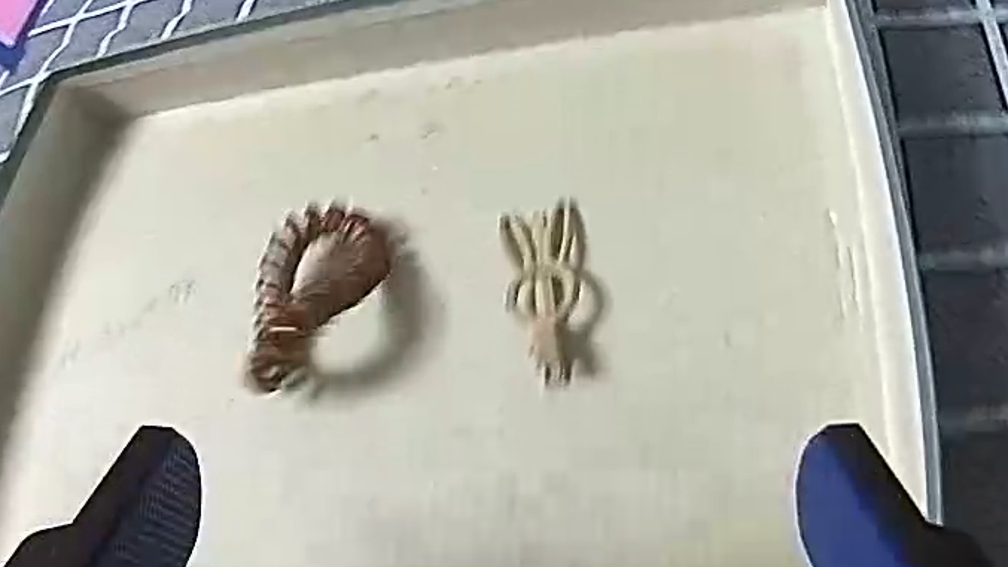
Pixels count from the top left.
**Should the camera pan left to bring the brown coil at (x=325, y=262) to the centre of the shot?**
yes

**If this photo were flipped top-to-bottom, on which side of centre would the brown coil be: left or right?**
left

